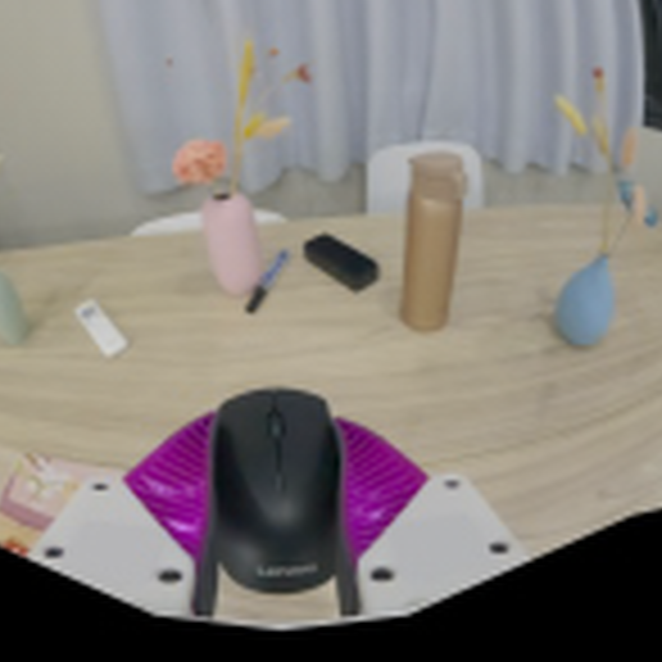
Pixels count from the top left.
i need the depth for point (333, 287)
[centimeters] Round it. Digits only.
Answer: 57
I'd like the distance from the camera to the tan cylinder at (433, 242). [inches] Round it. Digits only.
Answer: 16
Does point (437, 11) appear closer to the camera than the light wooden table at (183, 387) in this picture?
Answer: No
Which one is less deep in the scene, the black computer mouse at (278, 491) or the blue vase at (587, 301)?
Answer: black computer mouse
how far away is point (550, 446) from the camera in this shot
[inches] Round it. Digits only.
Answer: 14
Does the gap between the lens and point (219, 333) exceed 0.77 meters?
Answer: No
